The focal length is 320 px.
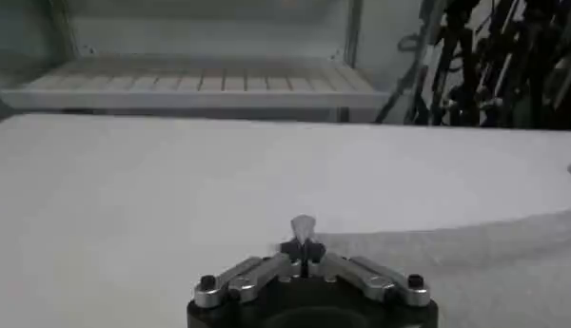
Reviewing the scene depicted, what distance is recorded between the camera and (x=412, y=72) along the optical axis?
71.1 centimetres

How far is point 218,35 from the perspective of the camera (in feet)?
3.397

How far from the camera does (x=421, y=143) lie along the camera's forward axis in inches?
16.59

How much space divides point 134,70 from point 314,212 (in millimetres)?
806

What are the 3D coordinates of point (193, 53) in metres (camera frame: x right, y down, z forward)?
(-0.305, -0.366, 1.044)

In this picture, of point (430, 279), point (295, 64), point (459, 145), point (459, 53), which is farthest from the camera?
point (295, 64)

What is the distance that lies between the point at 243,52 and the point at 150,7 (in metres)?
0.309

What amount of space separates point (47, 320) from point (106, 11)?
41.07 inches

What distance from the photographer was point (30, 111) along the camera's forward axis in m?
0.708

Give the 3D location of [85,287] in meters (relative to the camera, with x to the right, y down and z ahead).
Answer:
(-0.127, 0.078, 0.194)

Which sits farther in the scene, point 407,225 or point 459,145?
point 459,145

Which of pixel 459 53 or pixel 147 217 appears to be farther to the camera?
pixel 459 53

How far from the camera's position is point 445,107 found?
3.083ft

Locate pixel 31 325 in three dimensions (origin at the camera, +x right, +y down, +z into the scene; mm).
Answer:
(-142, 90, 171)

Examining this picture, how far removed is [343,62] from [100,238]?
1.020m

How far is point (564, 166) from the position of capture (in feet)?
1.263

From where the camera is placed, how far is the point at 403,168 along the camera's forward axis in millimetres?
356

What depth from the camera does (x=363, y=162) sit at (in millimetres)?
364

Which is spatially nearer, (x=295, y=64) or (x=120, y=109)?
(x=120, y=109)

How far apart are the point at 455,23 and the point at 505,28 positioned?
0.514ft

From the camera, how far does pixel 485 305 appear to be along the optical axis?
20.2cm

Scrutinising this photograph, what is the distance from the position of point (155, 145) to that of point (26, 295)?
205 mm

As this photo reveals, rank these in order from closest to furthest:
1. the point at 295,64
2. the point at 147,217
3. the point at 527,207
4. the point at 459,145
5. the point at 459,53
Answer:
the point at 147,217 < the point at 527,207 < the point at 459,145 < the point at 459,53 < the point at 295,64
